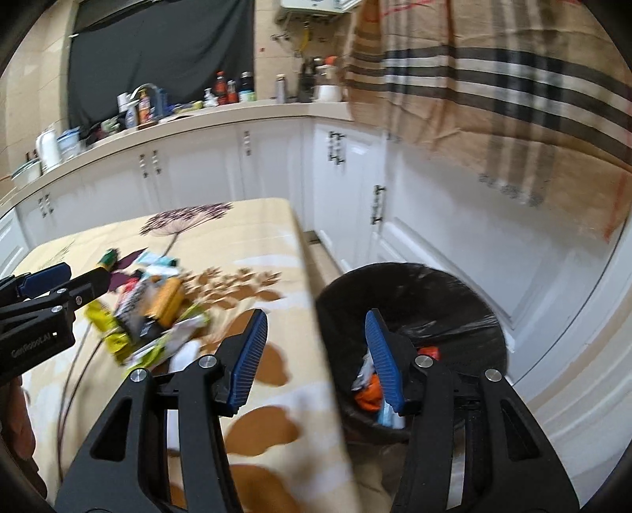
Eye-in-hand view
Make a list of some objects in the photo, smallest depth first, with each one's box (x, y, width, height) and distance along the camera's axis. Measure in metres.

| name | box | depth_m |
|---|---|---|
| orange package | [355, 373, 28, 39] | 0.292 |
| black trash bin | [316, 263, 191, 182] | 0.374 |
| white cabinet | [312, 123, 73, 149] | 0.793 |
| white cabinet | [145, 127, 99, 83] | 0.967 |
| white cabinet | [236, 119, 68, 104] | 1.056 |
| silver faucet | [129, 83, 35, 37] | 1.080 |
| red sauce bottle | [215, 71, 13, 34] | 1.220 |
| red sauce bottle | [228, 80, 11, 24] | 1.294 |

